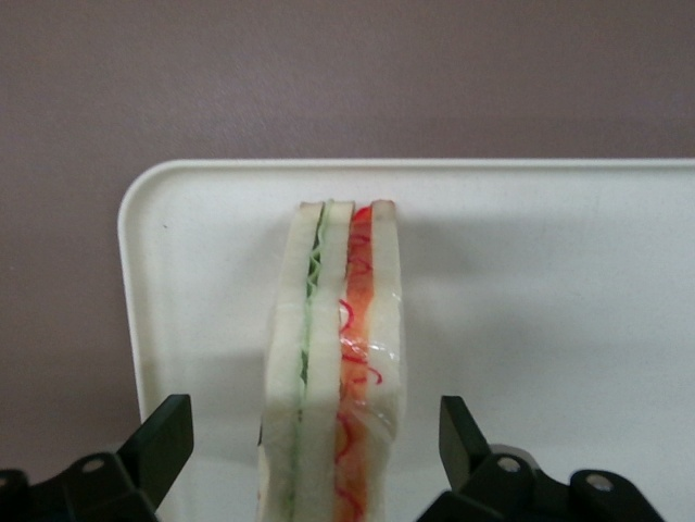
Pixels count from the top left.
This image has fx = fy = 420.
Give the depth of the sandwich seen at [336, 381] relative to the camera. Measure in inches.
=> 6 in.
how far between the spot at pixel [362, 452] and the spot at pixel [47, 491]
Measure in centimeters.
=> 8 cm.
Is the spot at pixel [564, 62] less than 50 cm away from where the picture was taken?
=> Yes.
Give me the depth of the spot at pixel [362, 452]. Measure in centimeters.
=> 14 cm.
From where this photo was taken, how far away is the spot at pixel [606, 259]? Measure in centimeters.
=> 22 cm.
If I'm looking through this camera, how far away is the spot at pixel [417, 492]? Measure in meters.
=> 0.24 m.
